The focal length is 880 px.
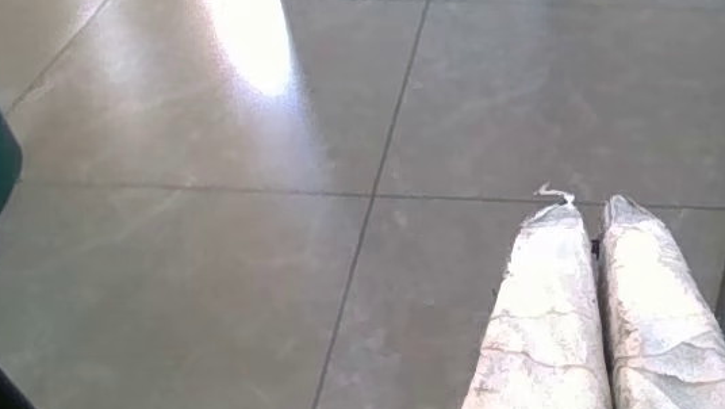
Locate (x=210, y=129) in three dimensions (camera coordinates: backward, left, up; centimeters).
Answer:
(-139.2, 22.1, 11.0)

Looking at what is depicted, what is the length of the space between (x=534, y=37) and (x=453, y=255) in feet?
1.90

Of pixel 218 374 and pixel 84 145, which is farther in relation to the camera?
pixel 84 145

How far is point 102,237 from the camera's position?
47.57 inches

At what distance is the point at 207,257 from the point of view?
45.63 inches

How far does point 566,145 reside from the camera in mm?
1280

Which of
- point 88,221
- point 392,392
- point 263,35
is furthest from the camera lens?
point 263,35

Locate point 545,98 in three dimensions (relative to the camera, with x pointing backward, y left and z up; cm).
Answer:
(-138.4, -29.3, 16.8)

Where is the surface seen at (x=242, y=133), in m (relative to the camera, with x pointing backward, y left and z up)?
(-1.378, 0.172, 0.103)

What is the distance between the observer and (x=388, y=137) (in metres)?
1.33

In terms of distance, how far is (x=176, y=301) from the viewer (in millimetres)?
1101

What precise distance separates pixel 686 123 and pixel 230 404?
2.595 ft

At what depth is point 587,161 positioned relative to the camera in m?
1.24

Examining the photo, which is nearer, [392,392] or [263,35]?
[392,392]

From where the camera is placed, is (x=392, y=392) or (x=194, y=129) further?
(x=194, y=129)

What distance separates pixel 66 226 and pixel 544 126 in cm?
68.1

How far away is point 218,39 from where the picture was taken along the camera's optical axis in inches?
63.57

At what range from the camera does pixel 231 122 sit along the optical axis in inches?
55.15

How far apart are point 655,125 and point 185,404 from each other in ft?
2.58

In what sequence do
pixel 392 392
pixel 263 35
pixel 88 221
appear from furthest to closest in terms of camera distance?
pixel 263 35 > pixel 88 221 > pixel 392 392

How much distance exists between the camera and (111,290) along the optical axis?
1.12m

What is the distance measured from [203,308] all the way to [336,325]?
0.17 meters

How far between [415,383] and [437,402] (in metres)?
0.04
